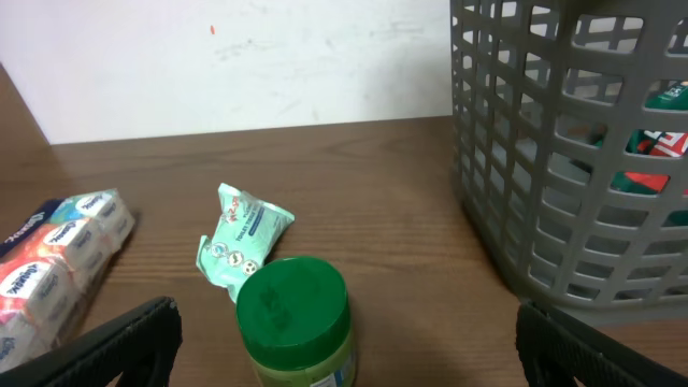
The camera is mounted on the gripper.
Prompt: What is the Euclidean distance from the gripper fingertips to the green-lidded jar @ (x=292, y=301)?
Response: 11.6 centimeters

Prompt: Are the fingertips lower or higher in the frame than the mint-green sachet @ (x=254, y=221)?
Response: lower

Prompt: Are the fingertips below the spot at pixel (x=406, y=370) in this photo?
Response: no

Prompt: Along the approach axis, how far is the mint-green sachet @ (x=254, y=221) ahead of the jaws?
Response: 22.0 centimeters

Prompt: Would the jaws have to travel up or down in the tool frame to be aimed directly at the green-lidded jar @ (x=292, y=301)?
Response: down

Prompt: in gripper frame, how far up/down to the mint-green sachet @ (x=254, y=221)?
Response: down 10.1 centimeters

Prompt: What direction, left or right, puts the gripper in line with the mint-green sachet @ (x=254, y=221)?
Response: left

